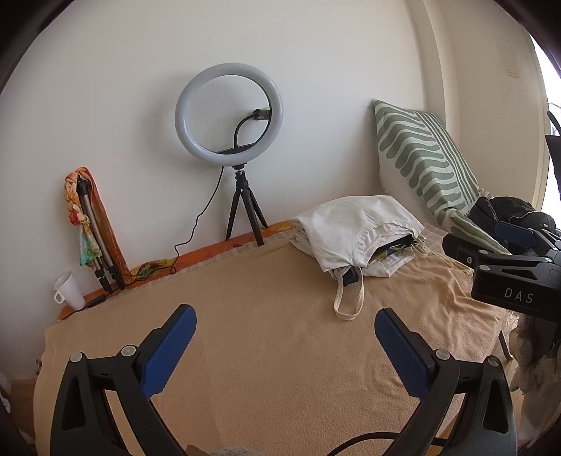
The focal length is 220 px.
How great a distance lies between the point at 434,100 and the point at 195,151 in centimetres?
122.8

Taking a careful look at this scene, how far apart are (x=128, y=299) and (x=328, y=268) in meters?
0.460

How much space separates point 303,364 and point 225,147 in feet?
1.698

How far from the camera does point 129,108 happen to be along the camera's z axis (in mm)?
340

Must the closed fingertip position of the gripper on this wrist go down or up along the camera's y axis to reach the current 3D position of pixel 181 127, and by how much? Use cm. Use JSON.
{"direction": "up", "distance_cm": 28.1}

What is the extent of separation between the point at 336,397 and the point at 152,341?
0.245m

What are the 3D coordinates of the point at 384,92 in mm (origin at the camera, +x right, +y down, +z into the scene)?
(429, -631, 669)

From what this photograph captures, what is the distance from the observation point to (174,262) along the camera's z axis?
1.718ft

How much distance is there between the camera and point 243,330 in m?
0.328

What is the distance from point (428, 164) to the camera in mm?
599

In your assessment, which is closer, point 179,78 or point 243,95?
point 179,78

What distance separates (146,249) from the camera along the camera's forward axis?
1.670 feet

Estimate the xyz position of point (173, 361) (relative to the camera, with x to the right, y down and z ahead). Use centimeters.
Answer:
(-4.9, 5.3, 7.6)

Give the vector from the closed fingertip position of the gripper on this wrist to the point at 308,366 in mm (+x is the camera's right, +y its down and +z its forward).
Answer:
(35, 138, 132)

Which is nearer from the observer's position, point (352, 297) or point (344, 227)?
point (352, 297)

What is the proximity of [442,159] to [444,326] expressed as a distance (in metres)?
0.774

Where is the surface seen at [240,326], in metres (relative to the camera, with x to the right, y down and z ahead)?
(-0.072, 0.141, 0.336)

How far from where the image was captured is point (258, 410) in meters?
0.209

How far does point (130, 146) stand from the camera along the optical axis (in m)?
0.384

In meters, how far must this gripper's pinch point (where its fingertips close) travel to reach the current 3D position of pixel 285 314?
0.237

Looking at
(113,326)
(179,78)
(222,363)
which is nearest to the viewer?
(222,363)

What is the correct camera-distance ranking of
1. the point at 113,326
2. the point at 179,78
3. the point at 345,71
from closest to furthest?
the point at 113,326
the point at 179,78
the point at 345,71

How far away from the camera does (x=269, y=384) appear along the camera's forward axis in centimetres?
24.2

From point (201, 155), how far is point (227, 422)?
498mm

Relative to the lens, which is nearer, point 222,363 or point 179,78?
point 222,363

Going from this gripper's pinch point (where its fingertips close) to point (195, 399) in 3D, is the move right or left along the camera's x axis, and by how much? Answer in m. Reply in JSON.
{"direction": "left", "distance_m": 0.119}

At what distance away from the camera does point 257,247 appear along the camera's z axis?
1.766 ft
